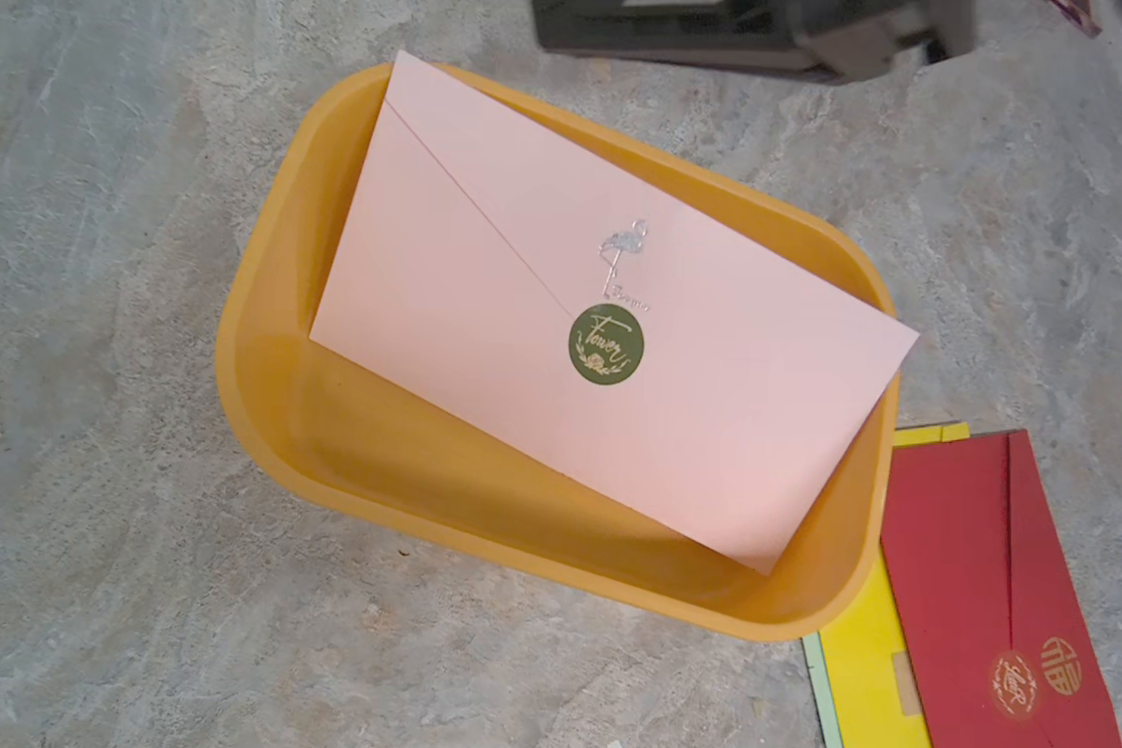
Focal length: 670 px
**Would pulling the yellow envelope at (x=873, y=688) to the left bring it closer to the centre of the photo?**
Yes.

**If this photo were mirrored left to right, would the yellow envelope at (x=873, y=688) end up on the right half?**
No.

